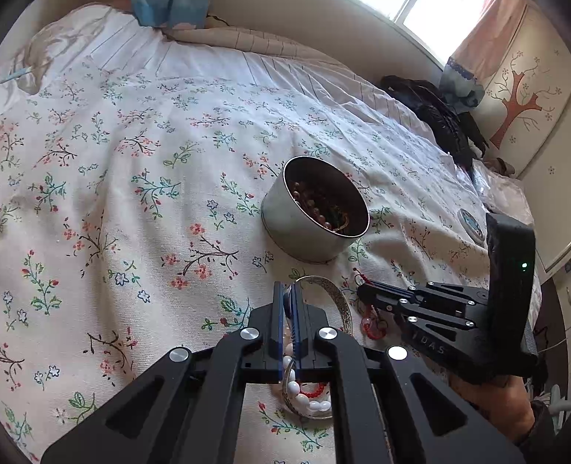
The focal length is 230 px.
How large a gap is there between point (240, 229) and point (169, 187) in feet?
0.248

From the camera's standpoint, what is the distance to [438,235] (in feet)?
0.915

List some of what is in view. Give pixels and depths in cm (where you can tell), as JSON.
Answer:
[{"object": "small round disc", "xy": [471, 221], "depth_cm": 41.8}, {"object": "silver bangle", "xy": [336, 297]}, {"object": "red cord bracelet", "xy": [371, 323]}, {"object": "round metal tin", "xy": [314, 220]}]

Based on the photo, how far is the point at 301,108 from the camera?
421mm

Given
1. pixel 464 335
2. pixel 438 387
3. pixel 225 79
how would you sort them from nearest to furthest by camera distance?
1. pixel 438 387
2. pixel 464 335
3. pixel 225 79

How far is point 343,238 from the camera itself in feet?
0.604

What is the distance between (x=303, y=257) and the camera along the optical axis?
20.8 cm

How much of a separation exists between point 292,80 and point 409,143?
390 mm

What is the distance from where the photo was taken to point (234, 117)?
287 millimetres

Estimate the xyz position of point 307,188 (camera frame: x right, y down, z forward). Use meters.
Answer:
(0.024, -0.047, 0.244)

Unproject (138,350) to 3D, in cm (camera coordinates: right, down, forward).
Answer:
(-7.8, 6.3, 9.1)

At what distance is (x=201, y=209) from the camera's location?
7.10 inches

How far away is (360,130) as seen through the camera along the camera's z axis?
0.471 metres

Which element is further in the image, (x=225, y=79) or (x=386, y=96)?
(x=386, y=96)

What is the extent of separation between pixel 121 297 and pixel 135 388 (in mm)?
79

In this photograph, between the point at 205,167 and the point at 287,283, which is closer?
the point at 287,283

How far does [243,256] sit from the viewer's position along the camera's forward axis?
7.02 inches

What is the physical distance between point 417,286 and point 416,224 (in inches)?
4.01
